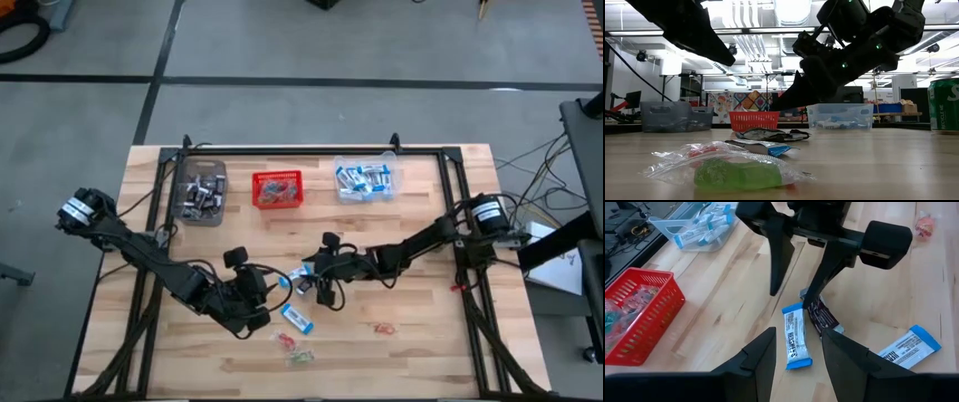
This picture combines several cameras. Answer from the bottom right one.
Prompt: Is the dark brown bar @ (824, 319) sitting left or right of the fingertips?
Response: right

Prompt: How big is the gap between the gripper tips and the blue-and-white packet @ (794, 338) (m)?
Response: 0.116

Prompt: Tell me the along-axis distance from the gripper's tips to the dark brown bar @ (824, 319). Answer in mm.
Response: 113

